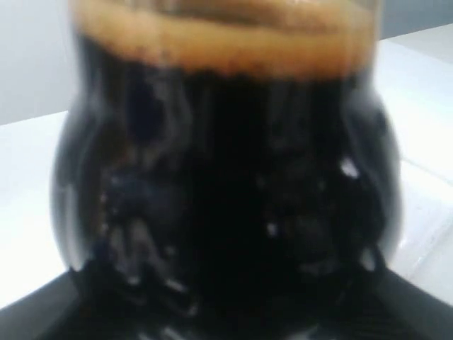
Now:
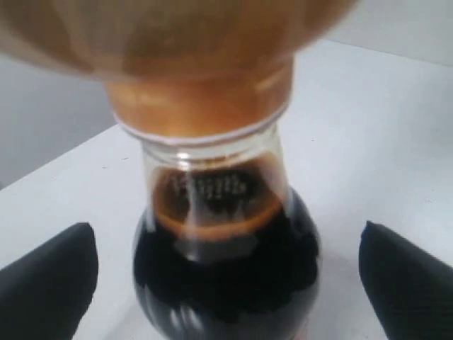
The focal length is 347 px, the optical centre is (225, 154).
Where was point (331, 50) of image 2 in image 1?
[425, 62]
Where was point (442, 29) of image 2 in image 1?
out of view
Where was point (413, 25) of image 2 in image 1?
out of view
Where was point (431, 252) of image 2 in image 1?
out of view
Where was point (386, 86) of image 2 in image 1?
out of view
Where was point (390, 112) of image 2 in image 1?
out of view
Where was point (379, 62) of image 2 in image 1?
out of view
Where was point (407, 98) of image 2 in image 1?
out of view
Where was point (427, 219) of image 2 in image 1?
out of view
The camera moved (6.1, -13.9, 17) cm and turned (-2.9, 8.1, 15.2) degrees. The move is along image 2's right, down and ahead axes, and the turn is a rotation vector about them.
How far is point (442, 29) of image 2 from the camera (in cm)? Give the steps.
Same point in image 1: out of view, so can't triangulate
Estimated depth ≈ 52.5 cm
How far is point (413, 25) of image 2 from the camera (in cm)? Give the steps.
Same point in image 1: out of view, so can't triangulate
Estimated depth ≈ 55.0 cm
